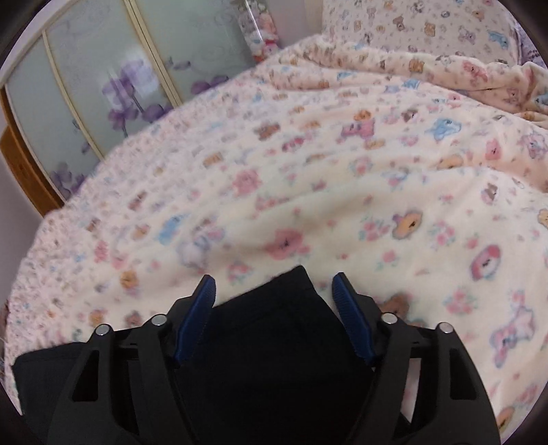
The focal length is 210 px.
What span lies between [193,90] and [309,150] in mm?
1718

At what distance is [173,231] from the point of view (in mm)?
197

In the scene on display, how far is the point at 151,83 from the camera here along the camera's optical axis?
1.22m

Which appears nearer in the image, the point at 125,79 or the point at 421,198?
the point at 421,198

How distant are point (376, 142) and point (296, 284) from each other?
15.6cm

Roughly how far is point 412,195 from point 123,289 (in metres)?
0.26

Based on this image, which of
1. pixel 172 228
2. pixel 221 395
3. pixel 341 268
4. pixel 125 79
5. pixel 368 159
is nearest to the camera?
pixel 221 395

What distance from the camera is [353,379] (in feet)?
0.24

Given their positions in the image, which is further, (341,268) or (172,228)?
(172,228)

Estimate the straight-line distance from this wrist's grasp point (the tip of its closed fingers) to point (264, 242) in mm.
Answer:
34

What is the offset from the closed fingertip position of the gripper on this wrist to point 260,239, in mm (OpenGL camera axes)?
(-11, 25, -27)

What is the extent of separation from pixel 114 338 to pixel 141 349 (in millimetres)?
17

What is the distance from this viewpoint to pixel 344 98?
273 mm

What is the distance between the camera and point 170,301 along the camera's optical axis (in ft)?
0.49

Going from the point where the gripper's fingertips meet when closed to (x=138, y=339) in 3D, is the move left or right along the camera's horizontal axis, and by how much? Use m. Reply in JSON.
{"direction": "left", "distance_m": 0.050}

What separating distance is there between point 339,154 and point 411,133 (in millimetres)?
81

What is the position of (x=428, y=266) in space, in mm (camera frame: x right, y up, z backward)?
(90, -26, -97)

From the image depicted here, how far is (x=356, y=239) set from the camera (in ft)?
0.43

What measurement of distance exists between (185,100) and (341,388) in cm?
190.6

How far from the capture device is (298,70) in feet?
1.44

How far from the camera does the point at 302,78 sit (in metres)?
0.42

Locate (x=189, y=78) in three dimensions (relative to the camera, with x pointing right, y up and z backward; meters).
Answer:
(-0.684, 1.180, -1.326)

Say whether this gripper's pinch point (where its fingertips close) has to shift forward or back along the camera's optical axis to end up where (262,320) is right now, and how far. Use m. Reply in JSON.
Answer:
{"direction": "back", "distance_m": 0.022}

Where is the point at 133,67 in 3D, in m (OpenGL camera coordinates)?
(-1.131, 1.249, -1.053)

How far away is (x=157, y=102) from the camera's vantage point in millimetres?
1342

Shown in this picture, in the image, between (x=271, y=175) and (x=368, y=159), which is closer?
(x=368, y=159)

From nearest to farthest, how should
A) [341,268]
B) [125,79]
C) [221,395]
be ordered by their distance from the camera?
[221,395] < [341,268] < [125,79]
